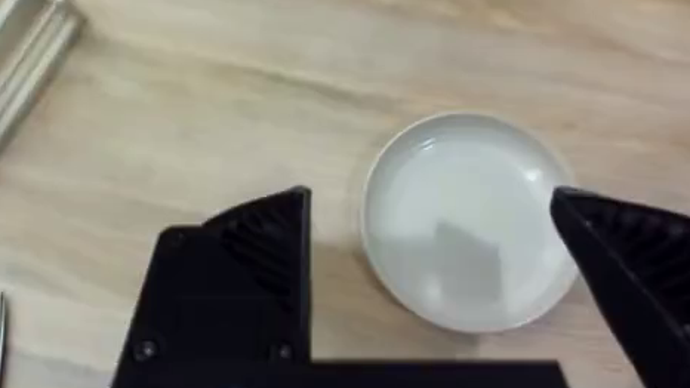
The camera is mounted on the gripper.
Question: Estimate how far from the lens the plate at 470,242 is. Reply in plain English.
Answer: Maybe 17.9 in.

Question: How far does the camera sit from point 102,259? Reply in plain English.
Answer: The camera is 17.1 in from point 102,259.

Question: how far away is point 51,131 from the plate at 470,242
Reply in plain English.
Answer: Looks like 14.6 in.

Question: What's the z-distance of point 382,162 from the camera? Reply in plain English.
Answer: 18.2 in.

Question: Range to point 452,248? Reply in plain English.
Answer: 17.8 in from the camera.

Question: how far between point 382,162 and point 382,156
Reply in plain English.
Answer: 0.3 in or so.

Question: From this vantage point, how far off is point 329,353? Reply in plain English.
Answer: I'd estimate 17.0 in.

